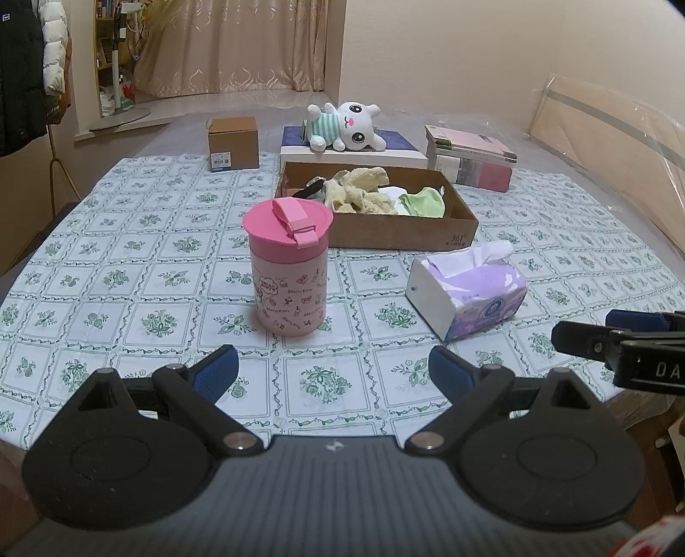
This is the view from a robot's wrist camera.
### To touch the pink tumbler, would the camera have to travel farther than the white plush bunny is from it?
No

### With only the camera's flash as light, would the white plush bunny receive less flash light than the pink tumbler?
Yes

